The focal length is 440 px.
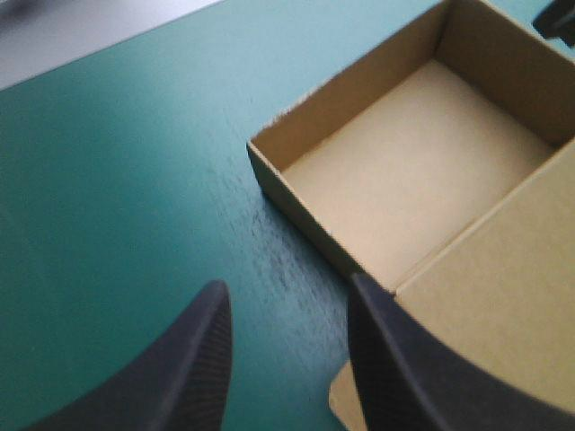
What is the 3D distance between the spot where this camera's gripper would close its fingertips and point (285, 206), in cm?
33.1

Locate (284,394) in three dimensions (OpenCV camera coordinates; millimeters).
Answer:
(0, 185, 410)

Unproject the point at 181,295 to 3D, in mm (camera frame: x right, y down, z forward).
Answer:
(-105, 106, 459)

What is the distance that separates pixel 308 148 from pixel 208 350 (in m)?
0.425

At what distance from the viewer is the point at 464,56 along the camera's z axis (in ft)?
1.661

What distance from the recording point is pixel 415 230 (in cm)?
46.3

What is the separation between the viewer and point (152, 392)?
6.9cm

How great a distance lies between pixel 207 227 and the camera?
1.600 feet

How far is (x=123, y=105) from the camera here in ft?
1.872

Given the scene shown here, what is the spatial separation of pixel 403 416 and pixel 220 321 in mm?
45

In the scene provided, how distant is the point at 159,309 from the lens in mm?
455

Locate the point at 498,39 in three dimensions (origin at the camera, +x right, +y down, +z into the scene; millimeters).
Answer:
(216, -156, 454)

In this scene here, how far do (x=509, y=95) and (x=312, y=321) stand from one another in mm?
323

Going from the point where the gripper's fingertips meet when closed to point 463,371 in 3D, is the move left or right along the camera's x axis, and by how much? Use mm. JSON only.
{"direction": "right", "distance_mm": 28}

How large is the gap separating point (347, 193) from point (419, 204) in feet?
0.251

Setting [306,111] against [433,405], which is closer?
[433,405]

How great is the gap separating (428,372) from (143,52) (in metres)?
0.614

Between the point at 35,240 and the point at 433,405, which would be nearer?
the point at 433,405

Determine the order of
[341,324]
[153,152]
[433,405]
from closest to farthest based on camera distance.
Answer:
[433,405] < [341,324] < [153,152]

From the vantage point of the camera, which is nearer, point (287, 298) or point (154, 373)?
point (154, 373)

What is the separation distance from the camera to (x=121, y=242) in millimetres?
491

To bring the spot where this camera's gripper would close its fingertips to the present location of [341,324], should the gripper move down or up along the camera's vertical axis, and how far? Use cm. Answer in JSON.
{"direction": "down", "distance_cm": 9.5}

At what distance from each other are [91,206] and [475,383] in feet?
1.678

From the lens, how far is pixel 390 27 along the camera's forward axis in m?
0.577

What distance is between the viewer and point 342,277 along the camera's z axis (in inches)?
17.51

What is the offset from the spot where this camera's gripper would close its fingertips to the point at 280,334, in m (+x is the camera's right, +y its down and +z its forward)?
(-0.005, 0.106, 0.312)

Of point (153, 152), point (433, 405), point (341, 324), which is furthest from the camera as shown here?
point (153, 152)
